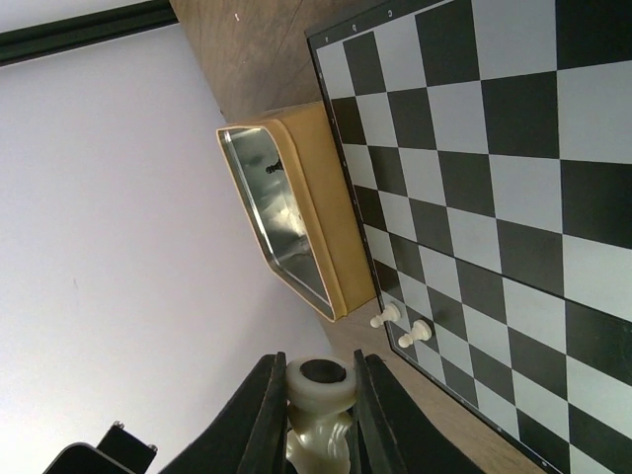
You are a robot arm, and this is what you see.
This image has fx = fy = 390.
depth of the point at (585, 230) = 14.5 centimeters
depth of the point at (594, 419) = 18.1 centimeters
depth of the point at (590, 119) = 12.7 centimeters
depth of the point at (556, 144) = 14.0 centimeters
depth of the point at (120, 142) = 60.3 centimeters
